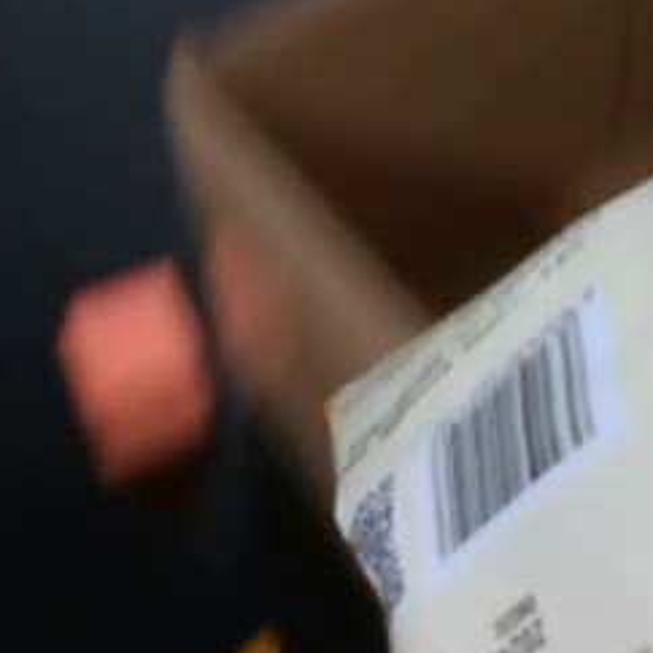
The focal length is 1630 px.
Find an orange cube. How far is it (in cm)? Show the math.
Position in the image: (130, 346)
Opposite edges: (74, 396), (206, 347)
Apparent size = √((206 - 74)² + (396 - 347)²) = 141 px
Physical size ≈ 4.6 cm
Distance = focal length · physical size / apparent size = 1630 · 4.6 / 141 = 53.2 cm
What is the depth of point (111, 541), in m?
0.529
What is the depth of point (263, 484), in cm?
54.4
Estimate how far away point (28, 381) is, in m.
0.562
